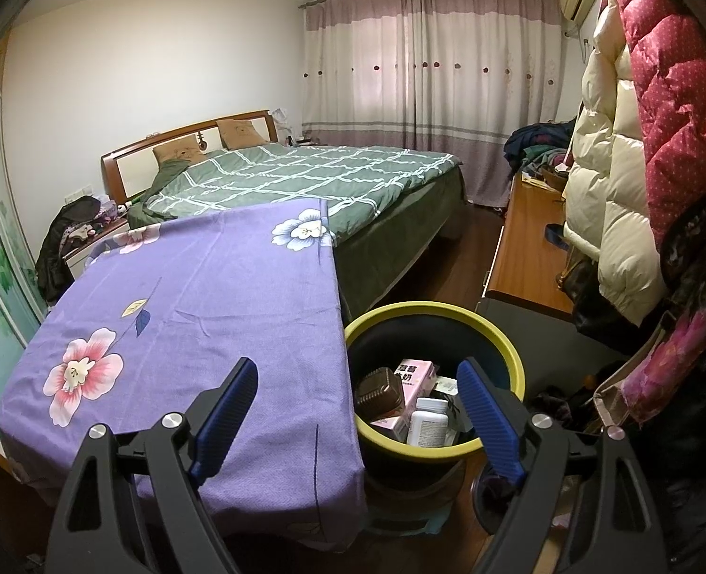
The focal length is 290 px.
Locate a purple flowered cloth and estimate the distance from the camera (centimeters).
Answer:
[208,303], 35.3 centimeters

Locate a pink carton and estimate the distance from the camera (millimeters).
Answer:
[414, 370], 381 millimeters

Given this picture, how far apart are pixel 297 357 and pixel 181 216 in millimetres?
1349

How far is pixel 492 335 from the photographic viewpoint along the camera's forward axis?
35.0 cm

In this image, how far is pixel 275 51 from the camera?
2478mm

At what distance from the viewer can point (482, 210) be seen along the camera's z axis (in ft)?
8.710

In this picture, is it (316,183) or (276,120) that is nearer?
(316,183)

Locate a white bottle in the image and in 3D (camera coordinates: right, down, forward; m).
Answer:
(427, 422), at (0.088, 0.160, 0.308)

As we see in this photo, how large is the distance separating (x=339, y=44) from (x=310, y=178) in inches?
95.30

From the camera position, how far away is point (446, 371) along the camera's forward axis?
16.52 inches

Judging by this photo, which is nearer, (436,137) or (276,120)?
(436,137)

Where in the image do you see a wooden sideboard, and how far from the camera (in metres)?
(523,261), 0.732 metres

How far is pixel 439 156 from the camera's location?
1920mm

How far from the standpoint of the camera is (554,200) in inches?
48.36

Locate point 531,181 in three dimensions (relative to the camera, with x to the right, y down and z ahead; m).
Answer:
(1.104, -0.651, 1.463)

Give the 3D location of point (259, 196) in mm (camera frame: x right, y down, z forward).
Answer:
(-455, -436, 1310)

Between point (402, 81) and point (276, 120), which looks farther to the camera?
point (276, 120)

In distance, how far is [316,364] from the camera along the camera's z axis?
10.30 inches

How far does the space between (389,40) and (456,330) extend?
328.2 centimetres

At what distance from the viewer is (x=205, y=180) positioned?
1.876 metres

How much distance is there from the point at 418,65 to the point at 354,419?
10.481 ft
